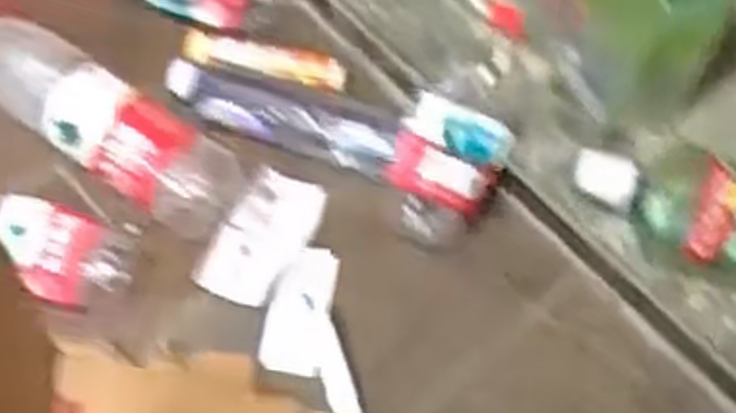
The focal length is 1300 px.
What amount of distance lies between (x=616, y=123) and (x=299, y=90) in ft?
0.976

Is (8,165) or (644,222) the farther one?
(8,165)

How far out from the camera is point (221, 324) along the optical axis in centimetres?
113.5

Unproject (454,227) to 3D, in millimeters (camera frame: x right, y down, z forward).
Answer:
(76, 19, 1148)

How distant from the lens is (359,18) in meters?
1.239

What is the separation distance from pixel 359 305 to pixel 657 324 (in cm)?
26.4

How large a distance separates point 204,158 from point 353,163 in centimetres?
13.4

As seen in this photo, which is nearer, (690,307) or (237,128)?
(690,307)

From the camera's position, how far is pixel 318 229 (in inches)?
45.97

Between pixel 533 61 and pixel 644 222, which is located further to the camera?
pixel 533 61

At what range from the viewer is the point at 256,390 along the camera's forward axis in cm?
109.9

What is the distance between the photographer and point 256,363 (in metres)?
1.116

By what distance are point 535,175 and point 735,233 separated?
0.210m

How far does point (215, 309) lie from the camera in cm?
114.0

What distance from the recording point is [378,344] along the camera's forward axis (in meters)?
1.144

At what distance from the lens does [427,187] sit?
113.0 cm

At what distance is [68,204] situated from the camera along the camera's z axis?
1197 mm

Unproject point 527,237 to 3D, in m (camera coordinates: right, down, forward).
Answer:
(0.143, 0.028, 1.153)

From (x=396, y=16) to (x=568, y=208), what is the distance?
252 millimetres

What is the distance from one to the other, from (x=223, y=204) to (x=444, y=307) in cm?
21.9

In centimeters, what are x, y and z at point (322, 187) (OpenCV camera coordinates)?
(-4.1, -1.7, 118.1)
